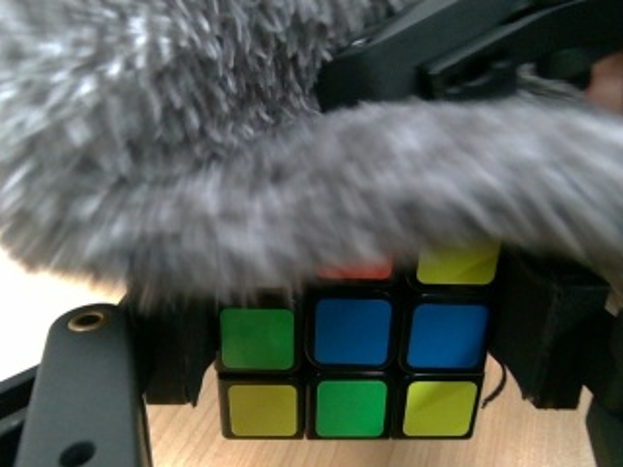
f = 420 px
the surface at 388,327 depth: 89 mm.
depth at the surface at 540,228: 63 mm.
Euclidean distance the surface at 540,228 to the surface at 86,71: 74 mm.
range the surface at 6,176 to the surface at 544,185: 81 mm.
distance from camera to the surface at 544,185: 62 mm.
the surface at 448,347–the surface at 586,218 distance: 41 mm.
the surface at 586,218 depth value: 62 mm.
